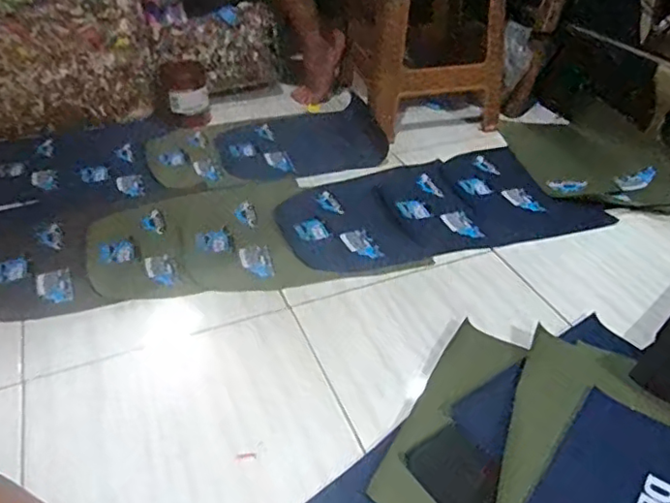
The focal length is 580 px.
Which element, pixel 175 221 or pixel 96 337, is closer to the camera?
pixel 96 337

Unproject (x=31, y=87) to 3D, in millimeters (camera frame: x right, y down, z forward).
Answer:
(-761, -411, 1448)

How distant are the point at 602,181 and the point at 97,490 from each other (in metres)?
1.240

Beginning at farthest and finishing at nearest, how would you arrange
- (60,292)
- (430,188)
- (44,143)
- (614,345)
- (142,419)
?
(44,143), (430,188), (60,292), (614,345), (142,419)

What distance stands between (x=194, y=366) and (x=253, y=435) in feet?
0.513

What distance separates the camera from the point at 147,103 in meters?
1.551

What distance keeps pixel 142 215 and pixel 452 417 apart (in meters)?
0.754

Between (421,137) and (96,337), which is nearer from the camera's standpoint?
(96,337)

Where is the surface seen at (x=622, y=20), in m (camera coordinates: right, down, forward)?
(0.708, -0.569, 1.411)

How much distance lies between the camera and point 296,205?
123.9 cm

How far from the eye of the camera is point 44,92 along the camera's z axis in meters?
1.460

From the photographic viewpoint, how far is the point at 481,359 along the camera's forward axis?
0.884 meters

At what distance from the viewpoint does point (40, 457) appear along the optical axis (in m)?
0.764

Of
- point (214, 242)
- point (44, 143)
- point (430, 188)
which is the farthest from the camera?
point (44, 143)

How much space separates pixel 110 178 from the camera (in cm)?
133.8

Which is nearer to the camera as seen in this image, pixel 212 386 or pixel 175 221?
pixel 212 386

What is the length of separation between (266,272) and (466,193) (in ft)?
1.641

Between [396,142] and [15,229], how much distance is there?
871 millimetres

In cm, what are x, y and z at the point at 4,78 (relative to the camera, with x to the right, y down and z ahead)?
(-81.4, -42.5, 142.1)

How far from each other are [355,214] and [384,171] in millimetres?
199

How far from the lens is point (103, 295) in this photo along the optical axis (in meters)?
1.018

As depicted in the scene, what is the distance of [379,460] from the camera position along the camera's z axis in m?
0.753

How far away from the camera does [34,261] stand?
1080mm
